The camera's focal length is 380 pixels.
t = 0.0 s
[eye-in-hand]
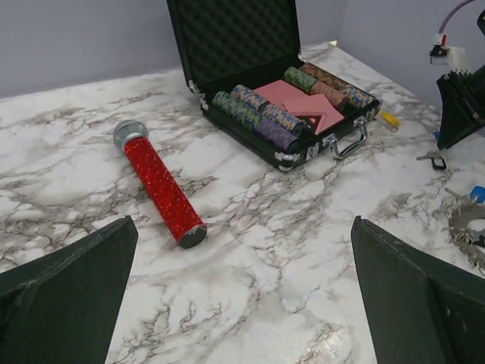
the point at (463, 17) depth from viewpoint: 0.763 m
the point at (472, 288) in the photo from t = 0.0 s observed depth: 0.080 m
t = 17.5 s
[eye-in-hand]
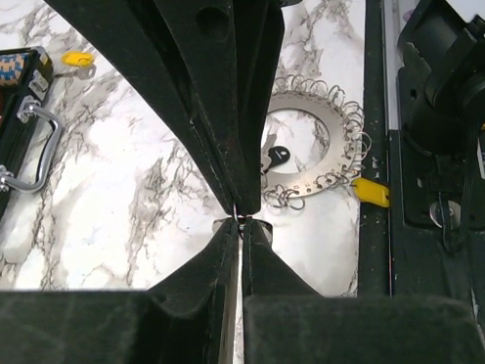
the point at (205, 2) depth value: 0.085 m
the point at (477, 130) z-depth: 0.321 m
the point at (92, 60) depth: 0.509 m
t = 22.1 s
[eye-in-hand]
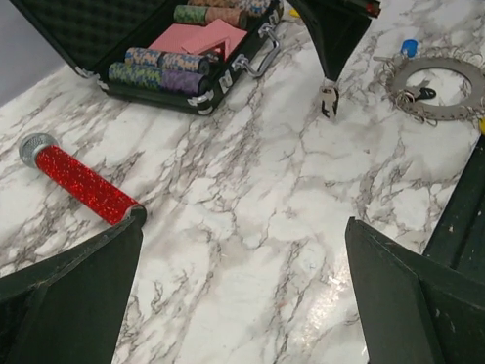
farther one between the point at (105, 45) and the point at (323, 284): the point at (105, 45)
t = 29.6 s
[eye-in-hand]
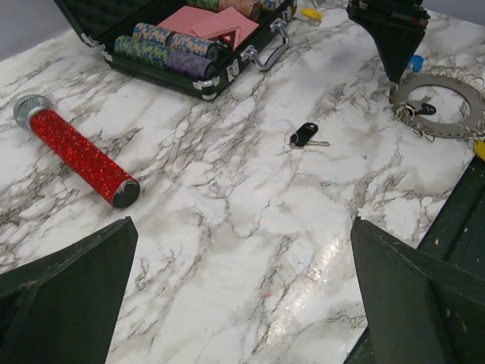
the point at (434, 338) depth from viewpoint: 0.079 m
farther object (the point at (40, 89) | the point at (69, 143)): the point at (40, 89)
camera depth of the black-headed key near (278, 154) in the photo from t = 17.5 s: 0.392 m
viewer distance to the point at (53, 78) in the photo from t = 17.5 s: 0.501 m
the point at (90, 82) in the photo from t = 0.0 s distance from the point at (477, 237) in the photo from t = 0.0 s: 0.713 m
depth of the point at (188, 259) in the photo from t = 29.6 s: 0.402 m
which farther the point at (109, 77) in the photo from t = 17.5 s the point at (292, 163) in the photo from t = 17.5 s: the point at (109, 77) in the photo from t = 17.5 s
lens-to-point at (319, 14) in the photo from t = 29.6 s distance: 0.704 m
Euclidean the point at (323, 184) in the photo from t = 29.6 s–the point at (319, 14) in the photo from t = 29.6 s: 0.406 m
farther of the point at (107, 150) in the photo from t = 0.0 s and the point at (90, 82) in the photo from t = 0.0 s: the point at (90, 82) in the photo from t = 0.0 s
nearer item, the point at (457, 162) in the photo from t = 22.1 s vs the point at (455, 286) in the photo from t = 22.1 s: the point at (455, 286) in the photo from t = 22.1 s
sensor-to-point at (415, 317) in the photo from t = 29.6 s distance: 0.089 m
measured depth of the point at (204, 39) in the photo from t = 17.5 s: 0.094 m
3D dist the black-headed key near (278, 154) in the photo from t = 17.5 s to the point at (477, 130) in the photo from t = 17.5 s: 0.182 m
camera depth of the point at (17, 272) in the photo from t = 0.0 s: 0.094 m
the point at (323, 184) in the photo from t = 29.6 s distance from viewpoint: 0.453 m
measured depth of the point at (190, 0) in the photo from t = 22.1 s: 0.733 m
